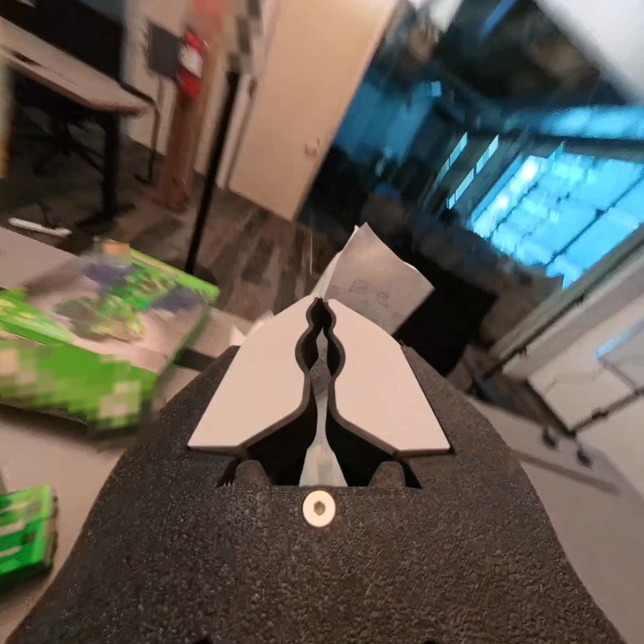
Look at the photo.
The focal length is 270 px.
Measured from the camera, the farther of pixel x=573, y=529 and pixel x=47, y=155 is pixel x=47, y=155.
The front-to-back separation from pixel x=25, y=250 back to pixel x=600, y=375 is 2.44 m.
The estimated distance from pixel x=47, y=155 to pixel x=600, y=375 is 5.50 m.
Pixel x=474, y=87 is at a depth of 3.80 m.
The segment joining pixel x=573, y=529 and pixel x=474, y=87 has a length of 5.17 m.
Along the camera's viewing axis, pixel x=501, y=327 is 3.65 m out.
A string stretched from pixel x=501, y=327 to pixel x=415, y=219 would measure 1.87 m.
